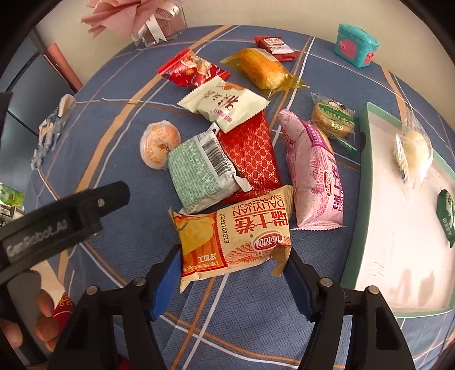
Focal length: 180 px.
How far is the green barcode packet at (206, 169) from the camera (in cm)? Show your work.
Actual size ≈ 5.0 cm
Opposite edges: (174, 188), (228, 158)
Size in the image = √((228 − 174)² + (188 − 158)²) = 62 px
Depth = focal length × actual size / size in the image = 180 × 5.0 / 62 = 14.5 cm
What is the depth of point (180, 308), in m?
0.132
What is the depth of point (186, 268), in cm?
10.7
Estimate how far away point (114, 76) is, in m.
0.283
